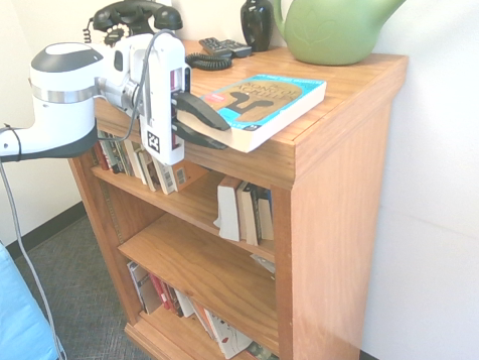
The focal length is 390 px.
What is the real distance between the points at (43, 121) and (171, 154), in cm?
20.6
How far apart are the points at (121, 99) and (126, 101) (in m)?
0.009
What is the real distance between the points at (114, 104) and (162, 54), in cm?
14.5
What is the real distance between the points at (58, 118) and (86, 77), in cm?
7.6
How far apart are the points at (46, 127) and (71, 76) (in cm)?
9.6
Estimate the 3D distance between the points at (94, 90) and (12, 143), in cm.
14.8
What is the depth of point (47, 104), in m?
0.59
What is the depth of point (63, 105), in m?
0.59
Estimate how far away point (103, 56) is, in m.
0.62
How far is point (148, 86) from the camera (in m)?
0.58
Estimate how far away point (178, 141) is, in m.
0.63
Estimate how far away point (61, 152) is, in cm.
63.4
